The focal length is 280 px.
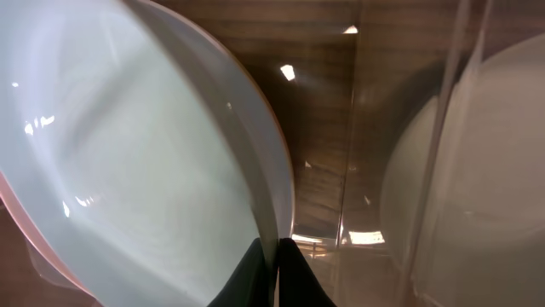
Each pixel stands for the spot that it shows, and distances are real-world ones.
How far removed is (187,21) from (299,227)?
0.444 ft

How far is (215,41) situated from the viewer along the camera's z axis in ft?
0.488

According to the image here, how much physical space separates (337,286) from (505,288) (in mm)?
94

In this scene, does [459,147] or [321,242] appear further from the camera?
[321,242]

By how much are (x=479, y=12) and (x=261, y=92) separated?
10.7cm

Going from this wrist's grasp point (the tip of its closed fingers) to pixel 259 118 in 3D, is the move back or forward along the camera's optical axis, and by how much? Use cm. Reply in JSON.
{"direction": "forward", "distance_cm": 5.9}

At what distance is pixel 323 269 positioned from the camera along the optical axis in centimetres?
18.0

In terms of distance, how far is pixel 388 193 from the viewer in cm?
15.6

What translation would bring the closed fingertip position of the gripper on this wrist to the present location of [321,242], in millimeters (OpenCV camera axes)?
(33, 22, 79)

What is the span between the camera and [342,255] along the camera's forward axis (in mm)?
174

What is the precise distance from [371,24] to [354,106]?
0.040 m

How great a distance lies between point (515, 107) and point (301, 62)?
0.105m

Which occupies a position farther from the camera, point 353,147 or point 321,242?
point 321,242

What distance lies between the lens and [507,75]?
0.418 feet

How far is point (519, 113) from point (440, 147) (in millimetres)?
36

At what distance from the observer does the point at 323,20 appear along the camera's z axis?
136 mm

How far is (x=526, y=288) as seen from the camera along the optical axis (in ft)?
0.503

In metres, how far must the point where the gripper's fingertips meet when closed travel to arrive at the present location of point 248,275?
0.029

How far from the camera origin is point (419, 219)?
156mm

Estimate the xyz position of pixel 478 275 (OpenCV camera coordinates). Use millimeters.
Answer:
(120, 71, 158)

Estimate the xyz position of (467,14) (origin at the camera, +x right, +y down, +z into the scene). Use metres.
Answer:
(0.089, -0.062, 0.123)

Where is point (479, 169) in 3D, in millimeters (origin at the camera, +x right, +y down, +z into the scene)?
(108, 9, 142)

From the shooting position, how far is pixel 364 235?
166 mm

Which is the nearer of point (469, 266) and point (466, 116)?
point (466, 116)

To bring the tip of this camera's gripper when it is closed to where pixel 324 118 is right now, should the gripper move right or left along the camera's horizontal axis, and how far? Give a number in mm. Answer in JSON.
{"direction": "right", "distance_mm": 30}
